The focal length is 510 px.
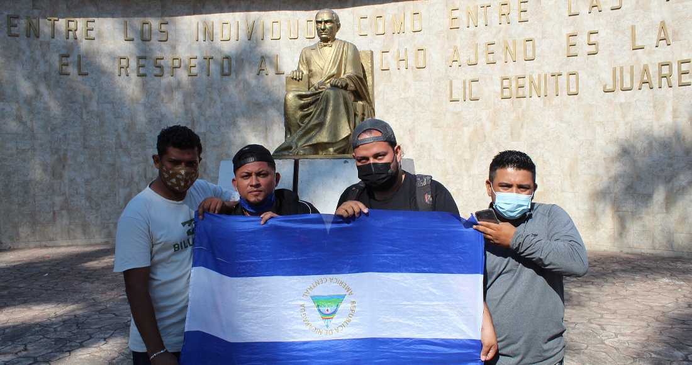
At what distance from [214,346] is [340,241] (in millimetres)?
642

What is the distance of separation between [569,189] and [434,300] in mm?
7256

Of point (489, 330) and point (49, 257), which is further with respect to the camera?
point (49, 257)

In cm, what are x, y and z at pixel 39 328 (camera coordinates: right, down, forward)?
(-258, 123, 433)

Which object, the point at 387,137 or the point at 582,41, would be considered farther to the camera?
the point at 582,41

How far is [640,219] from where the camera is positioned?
7945 millimetres

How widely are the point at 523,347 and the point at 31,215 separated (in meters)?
9.90

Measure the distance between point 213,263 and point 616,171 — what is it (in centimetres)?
771

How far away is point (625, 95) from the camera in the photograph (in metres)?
7.98

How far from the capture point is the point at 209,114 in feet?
32.5

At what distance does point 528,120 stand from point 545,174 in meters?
0.96

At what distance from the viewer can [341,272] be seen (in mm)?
2086

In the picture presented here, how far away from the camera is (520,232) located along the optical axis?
1.78 m

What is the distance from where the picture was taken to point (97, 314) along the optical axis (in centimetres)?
477

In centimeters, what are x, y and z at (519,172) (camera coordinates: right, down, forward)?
(64, -4, 190)

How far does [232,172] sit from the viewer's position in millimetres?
4660

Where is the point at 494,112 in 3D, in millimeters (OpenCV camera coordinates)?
(2592, -1227, 8977)

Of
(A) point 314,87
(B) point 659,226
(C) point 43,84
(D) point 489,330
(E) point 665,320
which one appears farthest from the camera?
(C) point 43,84

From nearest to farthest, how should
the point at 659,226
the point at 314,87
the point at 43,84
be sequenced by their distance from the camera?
1. the point at 314,87
2. the point at 659,226
3. the point at 43,84

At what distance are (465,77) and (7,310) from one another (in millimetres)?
7496

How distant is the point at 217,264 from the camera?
2.08m

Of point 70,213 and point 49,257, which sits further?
point 70,213

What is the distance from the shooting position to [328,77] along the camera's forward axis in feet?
20.4
